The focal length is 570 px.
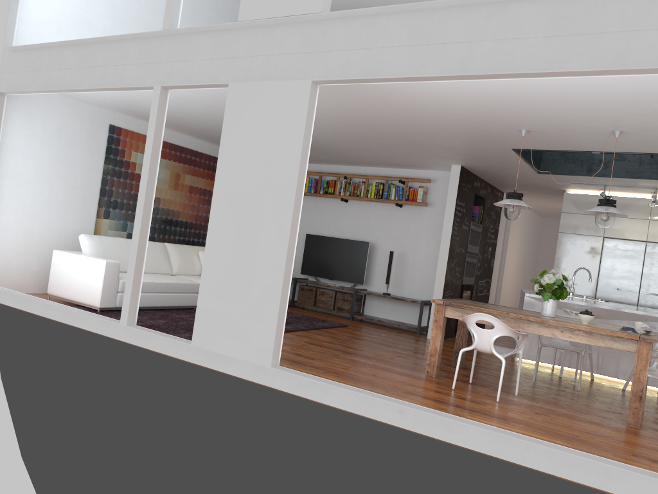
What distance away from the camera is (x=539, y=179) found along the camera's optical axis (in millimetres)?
8289

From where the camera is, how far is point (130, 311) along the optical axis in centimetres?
493

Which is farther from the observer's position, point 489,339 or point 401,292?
point 401,292

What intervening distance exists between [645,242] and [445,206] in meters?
2.87

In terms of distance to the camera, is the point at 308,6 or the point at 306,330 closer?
the point at 308,6

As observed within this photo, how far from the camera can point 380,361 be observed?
19.3 ft

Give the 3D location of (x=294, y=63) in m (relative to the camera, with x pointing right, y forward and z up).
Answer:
(-0.26, 4.33, 1.39)

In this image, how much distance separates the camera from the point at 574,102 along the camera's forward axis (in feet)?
14.9

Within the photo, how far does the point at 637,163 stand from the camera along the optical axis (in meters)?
7.22

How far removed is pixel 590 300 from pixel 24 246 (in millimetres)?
7026

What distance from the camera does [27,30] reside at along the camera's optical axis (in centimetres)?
664

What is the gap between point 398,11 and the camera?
3.90 m

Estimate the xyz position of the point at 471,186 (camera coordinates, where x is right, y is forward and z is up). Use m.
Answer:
(2.14, 8.58, 0.90)

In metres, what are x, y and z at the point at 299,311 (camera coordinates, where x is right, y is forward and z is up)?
(-0.48, 9.28, -1.04)

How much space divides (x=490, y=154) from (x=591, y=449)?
408cm

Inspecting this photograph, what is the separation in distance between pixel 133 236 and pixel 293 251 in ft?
5.38

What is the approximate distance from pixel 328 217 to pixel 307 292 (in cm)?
136

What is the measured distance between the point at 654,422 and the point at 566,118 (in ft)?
8.94

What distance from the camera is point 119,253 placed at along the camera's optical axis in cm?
712

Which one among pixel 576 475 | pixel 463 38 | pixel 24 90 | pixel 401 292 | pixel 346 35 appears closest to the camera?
pixel 576 475

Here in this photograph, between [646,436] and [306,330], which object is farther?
[306,330]

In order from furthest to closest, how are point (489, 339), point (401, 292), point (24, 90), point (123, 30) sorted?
1. point (401, 292)
2. point (123, 30)
3. point (24, 90)
4. point (489, 339)

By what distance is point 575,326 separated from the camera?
4804 mm
